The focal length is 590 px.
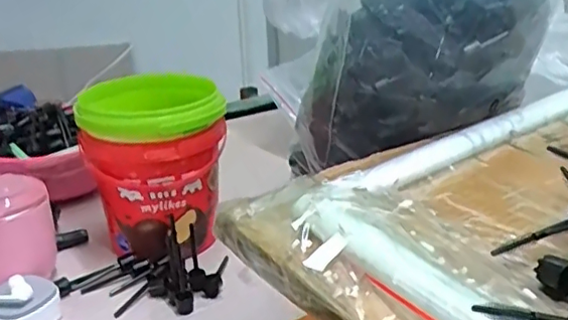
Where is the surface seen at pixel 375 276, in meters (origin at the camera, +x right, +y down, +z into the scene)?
(0.043, 0.055, 0.278)

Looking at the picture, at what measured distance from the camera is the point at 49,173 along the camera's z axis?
63.2 centimetres

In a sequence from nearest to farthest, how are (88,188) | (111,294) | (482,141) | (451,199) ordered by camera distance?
(451,199), (482,141), (111,294), (88,188)

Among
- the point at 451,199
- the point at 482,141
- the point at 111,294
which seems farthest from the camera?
the point at 111,294

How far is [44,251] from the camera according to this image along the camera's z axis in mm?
555

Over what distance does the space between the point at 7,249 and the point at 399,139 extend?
356mm

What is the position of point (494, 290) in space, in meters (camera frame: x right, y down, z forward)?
(0.095, 0.059, 0.266)

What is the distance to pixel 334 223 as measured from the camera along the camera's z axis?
0.315m

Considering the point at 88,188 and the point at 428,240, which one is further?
the point at 88,188

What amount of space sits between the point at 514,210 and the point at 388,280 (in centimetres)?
11.5

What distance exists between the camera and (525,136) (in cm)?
43.5

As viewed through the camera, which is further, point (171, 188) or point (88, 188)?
point (88, 188)

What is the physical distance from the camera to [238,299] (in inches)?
20.37

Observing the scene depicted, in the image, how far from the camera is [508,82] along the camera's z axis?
0.468 m

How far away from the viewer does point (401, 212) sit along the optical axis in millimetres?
330

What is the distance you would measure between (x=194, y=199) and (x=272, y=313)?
4.94 inches

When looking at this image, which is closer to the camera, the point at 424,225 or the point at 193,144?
the point at 424,225

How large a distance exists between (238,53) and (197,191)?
4.331ft

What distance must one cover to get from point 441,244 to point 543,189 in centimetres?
10.3

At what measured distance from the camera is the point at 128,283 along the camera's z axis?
1.730ft

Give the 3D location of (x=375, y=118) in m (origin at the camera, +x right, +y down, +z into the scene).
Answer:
(0.073, -0.033, 0.470)

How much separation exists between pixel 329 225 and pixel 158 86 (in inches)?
13.49

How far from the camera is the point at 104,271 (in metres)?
0.538
